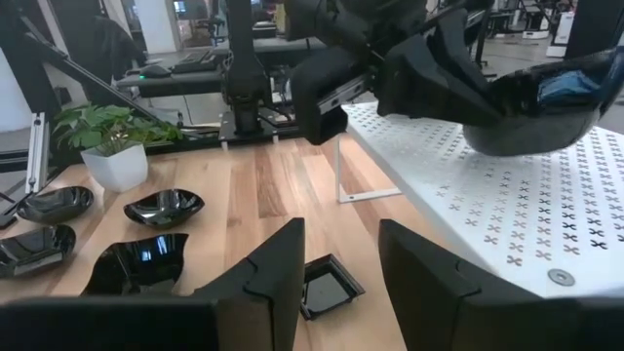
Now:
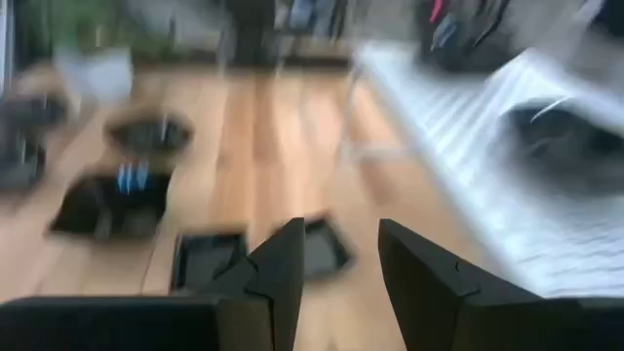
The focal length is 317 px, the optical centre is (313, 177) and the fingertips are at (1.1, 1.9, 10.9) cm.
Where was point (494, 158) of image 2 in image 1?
[465, 177]
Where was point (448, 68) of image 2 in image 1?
[408, 117]
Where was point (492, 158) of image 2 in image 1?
[464, 178]
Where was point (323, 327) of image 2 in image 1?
out of view
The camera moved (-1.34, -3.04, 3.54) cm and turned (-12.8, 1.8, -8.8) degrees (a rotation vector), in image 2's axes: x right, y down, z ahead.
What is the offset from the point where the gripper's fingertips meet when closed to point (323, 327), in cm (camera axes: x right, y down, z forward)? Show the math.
In image 1: out of view, so can't triangulate
Estimated depth ≈ 24.6 cm
Right of the camera = (x - centre x) · depth / focal length = (323 - 313) · 24.6 / 317 = 0.8 cm
Down from the camera = (y - centre y) · depth / focal length = (327 - 177) · 24.6 / 317 = 11.6 cm
Offset = (right, down, depth) - fingertips = (0.8, 11.6, 24.6) - (1.1, 1.9, 10.9) = (-0.3, 9.7, 13.7) cm
Would the fingertips close on that exact spot? no
